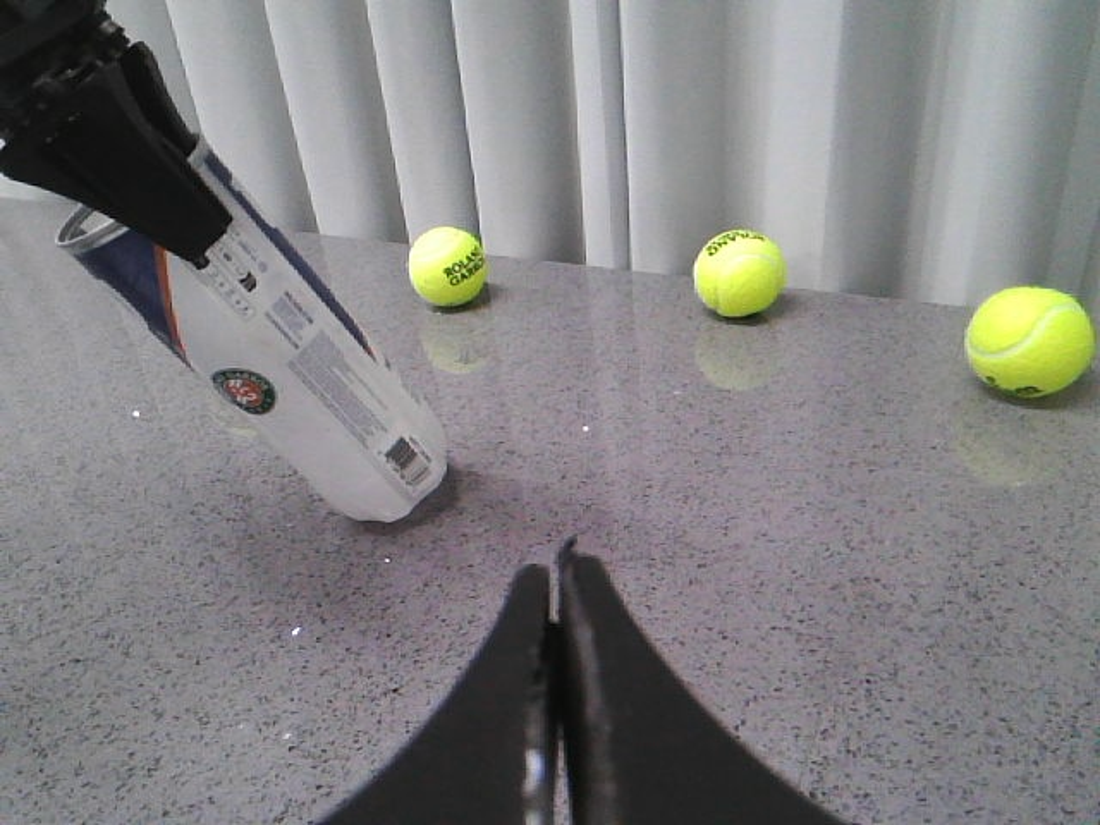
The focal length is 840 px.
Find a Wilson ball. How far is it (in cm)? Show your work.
Position in the image: (449, 267)
Edges: (408, 267), (487, 267)
Apparent size = 487 − 408 = 79 px
True size ≈ 6.7 cm
Depth = focal length × true size / apparent size = 840 × 6.7 / 79 = 71.2 cm
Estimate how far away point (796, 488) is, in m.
0.472
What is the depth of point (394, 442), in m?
0.443
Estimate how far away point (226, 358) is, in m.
0.379
